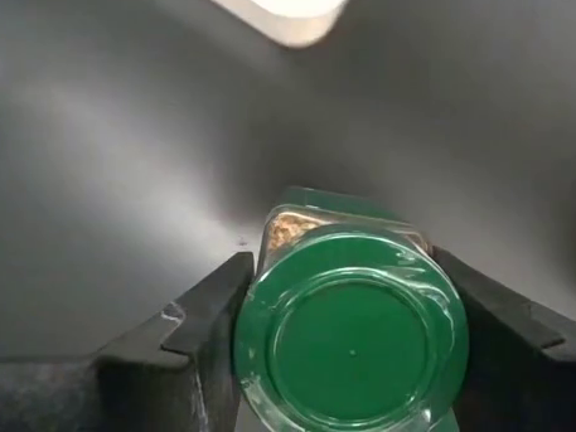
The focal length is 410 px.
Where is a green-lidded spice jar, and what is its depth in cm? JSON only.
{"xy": [349, 344], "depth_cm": 7.8}
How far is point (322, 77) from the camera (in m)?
0.23
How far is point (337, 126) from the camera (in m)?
0.23
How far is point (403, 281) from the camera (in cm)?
7.7
